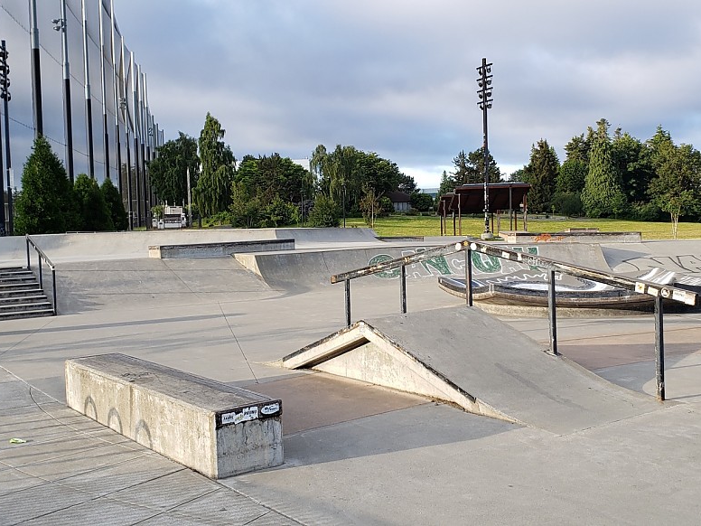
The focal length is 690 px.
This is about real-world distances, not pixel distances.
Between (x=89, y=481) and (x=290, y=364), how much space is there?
3.30 meters

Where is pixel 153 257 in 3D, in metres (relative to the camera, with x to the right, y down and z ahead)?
(-4.82, -0.14, 16.99)

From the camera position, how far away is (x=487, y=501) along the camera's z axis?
342 cm

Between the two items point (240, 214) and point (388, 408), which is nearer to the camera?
point (388, 408)

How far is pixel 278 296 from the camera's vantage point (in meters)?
15.0

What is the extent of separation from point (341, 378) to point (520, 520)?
11.0 ft

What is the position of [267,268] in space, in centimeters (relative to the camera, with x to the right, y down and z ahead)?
(-202, 14, 1697)

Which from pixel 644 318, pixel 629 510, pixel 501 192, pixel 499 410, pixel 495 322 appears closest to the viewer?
pixel 629 510

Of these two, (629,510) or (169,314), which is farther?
(169,314)

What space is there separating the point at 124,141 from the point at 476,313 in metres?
53.8

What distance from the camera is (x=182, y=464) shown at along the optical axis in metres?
4.09

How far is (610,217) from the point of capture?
6341cm

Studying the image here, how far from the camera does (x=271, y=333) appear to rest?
9.88 metres

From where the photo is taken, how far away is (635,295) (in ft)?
35.6

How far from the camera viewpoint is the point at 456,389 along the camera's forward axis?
5170 millimetres

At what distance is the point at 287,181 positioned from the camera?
237 feet

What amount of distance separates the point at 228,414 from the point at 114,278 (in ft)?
38.6

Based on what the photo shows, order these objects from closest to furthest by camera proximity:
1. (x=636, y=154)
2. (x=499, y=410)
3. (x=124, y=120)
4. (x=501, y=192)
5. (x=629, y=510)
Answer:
1. (x=629, y=510)
2. (x=499, y=410)
3. (x=501, y=192)
4. (x=124, y=120)
5. (x=636, y=154)

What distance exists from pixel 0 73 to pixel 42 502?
29.7m

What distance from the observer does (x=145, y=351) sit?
8.48 m

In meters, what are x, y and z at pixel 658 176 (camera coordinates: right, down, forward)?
(28.88, -8.07, 64.78)

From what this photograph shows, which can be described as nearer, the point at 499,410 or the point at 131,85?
the point at 499,410

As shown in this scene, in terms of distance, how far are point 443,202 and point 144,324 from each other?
2469 centimetres
